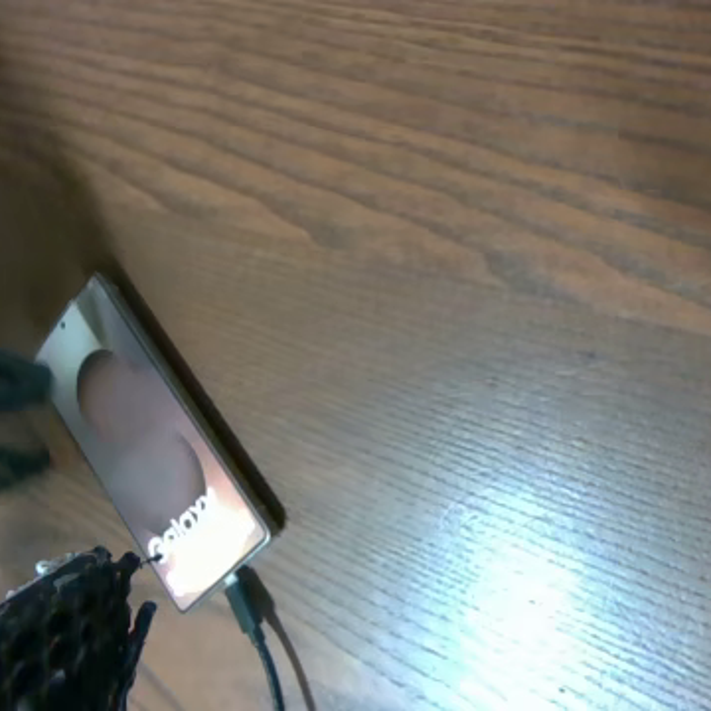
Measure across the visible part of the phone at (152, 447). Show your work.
Actual size ≈ 16.0 cm
Edge pixels: (65, 308), (230, 571)
Size in the image = √((230 − 65)² + (571 − 308)²) = 310 px
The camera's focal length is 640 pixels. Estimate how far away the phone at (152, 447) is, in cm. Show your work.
Distance = focal length × actual size / size in the image = 640 × 16.0 / 310 = 33.0 cm
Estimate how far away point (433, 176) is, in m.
0.26
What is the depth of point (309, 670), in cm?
29.3
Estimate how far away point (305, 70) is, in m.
0.28
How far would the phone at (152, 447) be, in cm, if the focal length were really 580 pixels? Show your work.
Distance = focal length × actual size / size in the image = 580 × 16.0 / 310 = 29.9 cm
